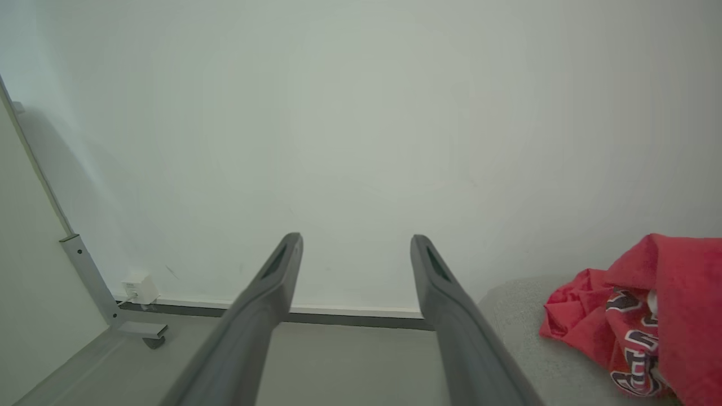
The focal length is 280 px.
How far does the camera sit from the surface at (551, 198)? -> 54.9 cm.
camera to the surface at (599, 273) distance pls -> 33.5 cm.
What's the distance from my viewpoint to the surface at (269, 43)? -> 53.6 cm.
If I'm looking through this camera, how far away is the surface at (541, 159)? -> 52.6 cm.
